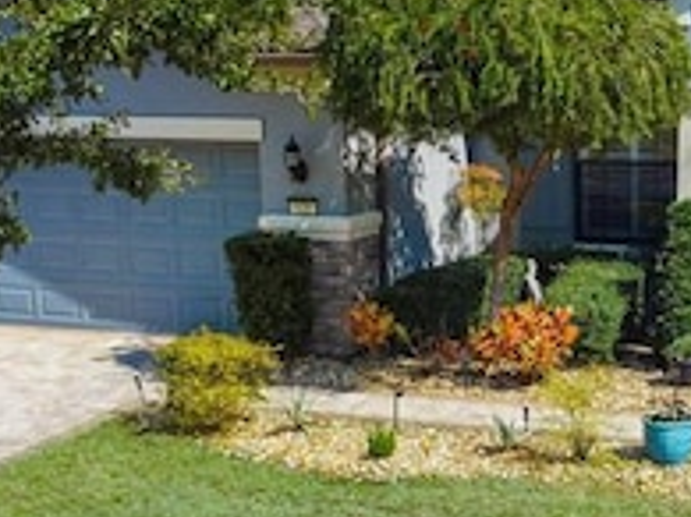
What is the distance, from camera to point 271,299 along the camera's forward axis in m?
16.5

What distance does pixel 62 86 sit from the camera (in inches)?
292

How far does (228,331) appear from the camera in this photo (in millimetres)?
18059

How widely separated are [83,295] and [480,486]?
27.9 feet

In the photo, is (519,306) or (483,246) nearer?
(519,306)

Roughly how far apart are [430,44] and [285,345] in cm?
428

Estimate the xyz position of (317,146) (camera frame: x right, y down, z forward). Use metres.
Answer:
(-0.28, -1.19, 16.82)

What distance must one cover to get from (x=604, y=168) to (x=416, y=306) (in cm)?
316

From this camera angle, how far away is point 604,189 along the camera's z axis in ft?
58.2

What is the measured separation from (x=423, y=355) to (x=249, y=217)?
302cm

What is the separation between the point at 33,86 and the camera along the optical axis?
22.8 feet

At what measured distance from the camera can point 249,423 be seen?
14.3m

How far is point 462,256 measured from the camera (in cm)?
1846

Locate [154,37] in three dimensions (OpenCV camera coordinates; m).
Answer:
(-0.85, -1.01, 7.33)

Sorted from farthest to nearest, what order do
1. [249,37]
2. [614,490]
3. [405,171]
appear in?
[405,171]
[614,490]
[249,37]

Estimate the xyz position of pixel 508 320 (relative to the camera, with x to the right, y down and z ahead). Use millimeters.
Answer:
(1569, 596, 14787)

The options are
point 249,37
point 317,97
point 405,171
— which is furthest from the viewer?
point 405,171

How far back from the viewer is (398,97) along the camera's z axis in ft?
44.3

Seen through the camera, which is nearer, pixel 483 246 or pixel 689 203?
pixel 689 203

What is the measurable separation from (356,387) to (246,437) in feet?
5.95

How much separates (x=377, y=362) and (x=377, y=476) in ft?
12.9

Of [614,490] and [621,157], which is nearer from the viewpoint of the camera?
[614,490]

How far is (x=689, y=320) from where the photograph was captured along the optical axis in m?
14.7
